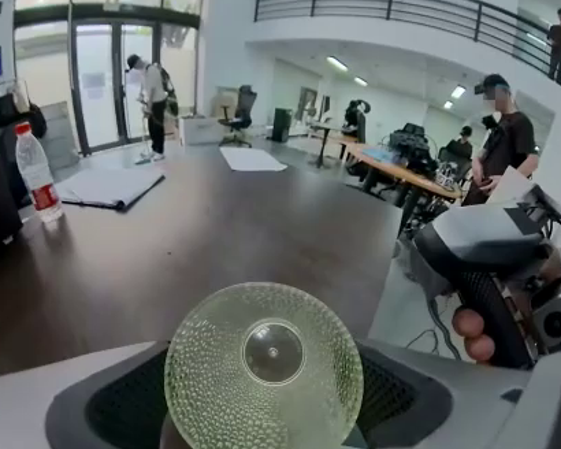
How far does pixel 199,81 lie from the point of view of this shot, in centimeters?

369.0 cm.

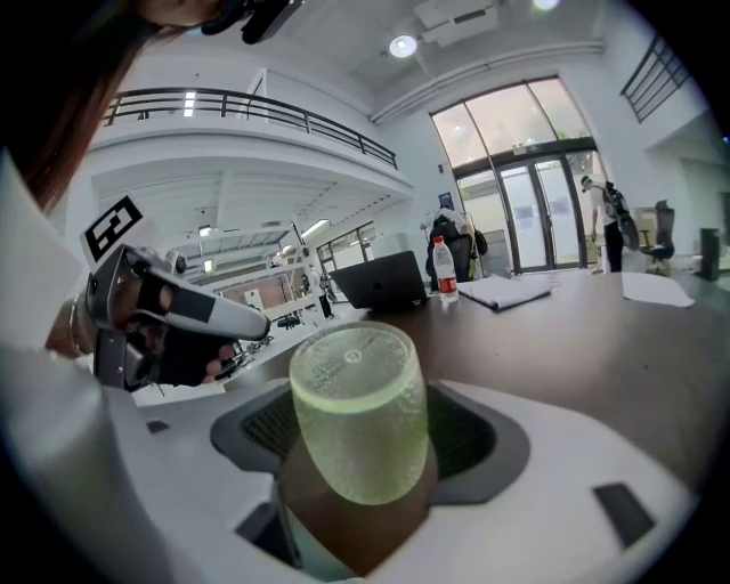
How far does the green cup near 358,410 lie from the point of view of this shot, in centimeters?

7.7 cm.

